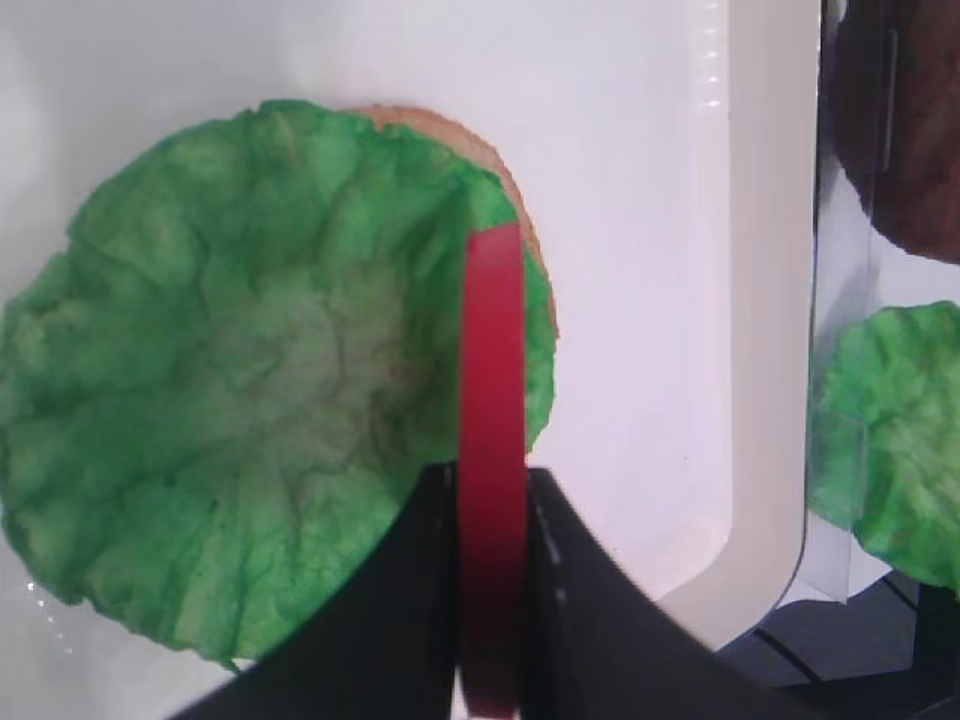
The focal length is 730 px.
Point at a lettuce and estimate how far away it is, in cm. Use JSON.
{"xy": [240, 407], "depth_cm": 14.9}
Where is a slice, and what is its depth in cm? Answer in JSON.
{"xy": [492, 375], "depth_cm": 9.4}
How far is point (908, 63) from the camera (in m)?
0.202
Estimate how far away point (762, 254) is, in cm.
22.5
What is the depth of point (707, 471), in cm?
25.6
